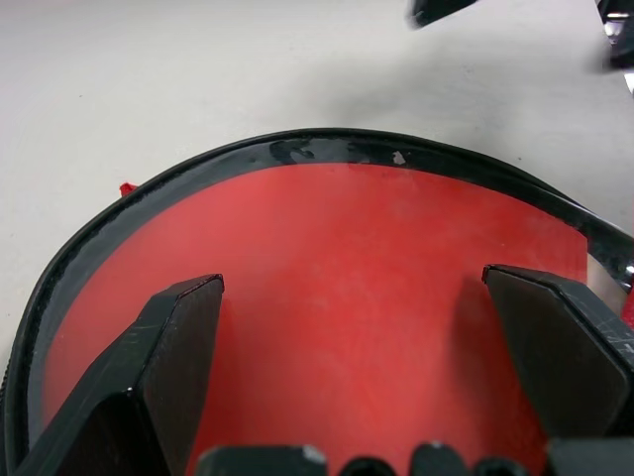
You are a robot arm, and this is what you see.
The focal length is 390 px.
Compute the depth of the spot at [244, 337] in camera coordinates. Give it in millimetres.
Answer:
103 mm.
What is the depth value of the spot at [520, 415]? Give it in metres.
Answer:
0.086 m.
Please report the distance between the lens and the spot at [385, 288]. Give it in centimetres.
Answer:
11.1 cm.
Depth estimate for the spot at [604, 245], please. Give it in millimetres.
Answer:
115 mm.
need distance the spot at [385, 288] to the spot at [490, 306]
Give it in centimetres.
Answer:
2.8 cm.
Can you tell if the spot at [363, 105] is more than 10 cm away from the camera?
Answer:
Yes.
